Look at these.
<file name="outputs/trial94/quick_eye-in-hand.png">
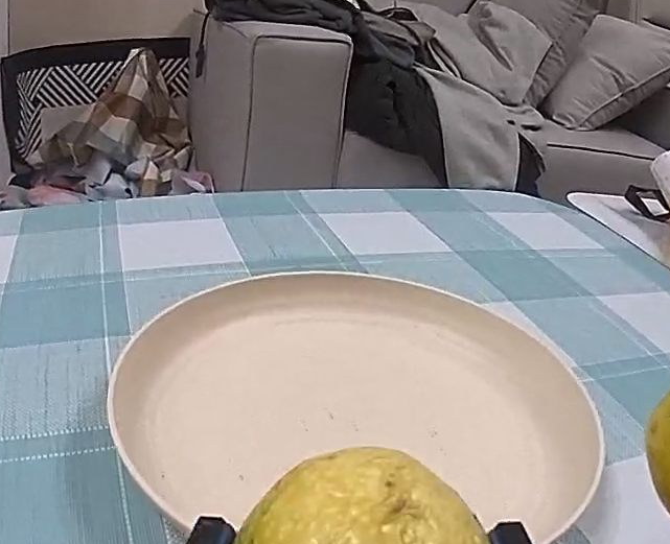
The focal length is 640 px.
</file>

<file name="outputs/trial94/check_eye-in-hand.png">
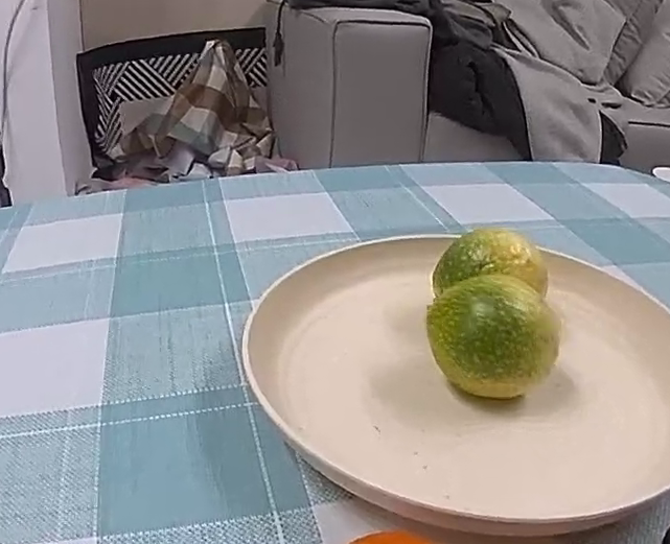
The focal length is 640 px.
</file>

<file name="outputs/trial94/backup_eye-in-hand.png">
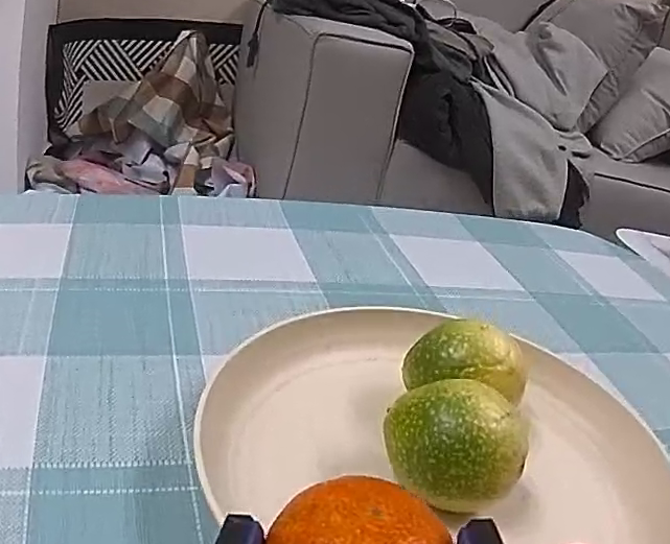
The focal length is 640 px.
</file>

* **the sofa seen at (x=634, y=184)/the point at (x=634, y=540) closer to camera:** The point at (x=634, y=540).
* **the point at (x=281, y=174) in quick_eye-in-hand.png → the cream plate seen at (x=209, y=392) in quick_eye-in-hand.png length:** 1.07 metres.
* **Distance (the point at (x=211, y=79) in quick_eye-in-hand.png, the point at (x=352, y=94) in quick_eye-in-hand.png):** 0.40 metres.
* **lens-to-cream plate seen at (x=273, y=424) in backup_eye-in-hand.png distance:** 0.29 metres.
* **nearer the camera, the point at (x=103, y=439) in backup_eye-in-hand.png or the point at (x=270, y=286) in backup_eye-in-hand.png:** The point at (x=103, y=439) in backup_eye-in-hand.png.
